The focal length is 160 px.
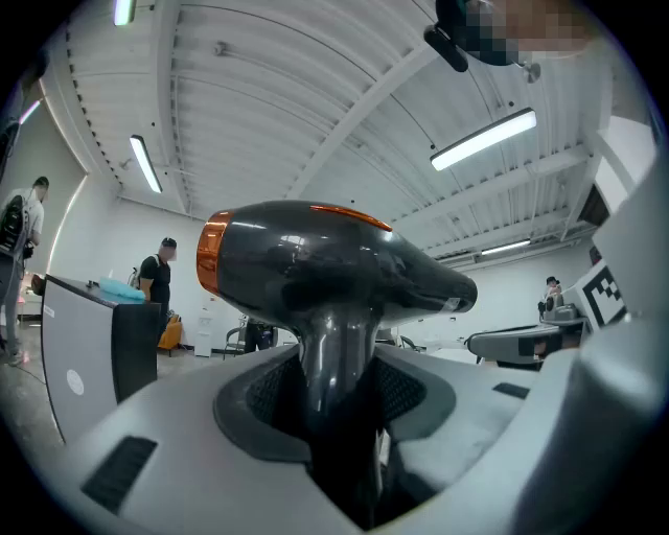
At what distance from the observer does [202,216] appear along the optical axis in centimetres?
280.0

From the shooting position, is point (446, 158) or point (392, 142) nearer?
point (446, 158)

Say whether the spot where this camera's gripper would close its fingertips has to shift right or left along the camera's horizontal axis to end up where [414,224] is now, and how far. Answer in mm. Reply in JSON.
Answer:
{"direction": "right", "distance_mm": 1504}

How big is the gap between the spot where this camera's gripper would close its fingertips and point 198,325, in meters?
3.51

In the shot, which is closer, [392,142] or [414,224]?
[392,142]

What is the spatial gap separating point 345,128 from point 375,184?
1.02 metres

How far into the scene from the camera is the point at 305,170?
6.124ft

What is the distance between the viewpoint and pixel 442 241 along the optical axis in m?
3.52

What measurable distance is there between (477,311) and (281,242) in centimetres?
544.1

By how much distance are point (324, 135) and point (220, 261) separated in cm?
200.1

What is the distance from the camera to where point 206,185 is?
211.6cm

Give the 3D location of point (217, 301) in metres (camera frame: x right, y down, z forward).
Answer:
(-2.355, 0.691, 2.756)

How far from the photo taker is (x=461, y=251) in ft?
12.56

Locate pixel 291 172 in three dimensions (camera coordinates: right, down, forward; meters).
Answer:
(-0.607, -1.337, 2.000)

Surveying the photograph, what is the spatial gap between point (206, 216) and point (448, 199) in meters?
4.72

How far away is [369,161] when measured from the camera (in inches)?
68.51

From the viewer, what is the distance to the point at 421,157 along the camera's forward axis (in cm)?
155.0

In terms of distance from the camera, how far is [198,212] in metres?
2.73

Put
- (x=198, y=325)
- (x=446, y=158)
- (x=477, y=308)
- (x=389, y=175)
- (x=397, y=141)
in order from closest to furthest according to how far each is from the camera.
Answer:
1. (x=446, y=158)
2. (x=397, y=141)
3. (x=389, y=175)
4. (x=198, y=325)
5. (x=477, y=308)

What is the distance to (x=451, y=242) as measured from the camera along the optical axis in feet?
11.45

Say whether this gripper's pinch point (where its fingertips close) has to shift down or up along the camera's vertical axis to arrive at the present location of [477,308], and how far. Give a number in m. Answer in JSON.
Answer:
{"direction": "down", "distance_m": 1.117}

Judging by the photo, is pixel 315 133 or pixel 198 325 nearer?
pixel 315 133

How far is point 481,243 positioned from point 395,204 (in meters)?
2.52

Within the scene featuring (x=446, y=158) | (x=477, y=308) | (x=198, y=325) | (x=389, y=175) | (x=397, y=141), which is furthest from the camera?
(x=477, y=308)

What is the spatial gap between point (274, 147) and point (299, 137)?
361mm

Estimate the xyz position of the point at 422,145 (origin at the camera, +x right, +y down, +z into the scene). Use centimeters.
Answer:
(100.7, -138.8, 139.8)

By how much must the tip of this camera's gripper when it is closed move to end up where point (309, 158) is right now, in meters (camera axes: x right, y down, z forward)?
(-0.316, -1.443, 1.657)
